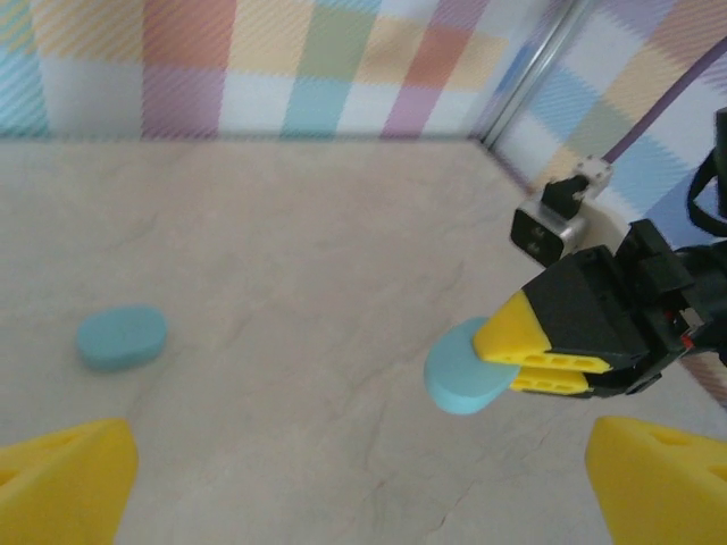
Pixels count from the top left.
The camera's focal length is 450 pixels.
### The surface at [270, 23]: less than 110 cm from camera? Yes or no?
yes

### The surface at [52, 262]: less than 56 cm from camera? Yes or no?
yes

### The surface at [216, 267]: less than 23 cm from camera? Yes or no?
no

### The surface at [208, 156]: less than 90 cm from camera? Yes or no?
yes

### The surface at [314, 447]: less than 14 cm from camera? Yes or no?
no

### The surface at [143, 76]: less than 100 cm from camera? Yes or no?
yes

